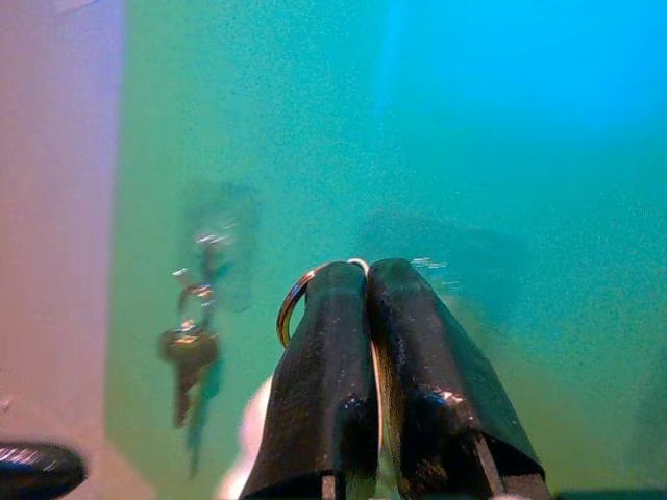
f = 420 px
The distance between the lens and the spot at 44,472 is 12.4 centimetres.
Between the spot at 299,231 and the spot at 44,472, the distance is 10.9 centimetres.
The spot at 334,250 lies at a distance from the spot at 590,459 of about 9.6 centimetres.
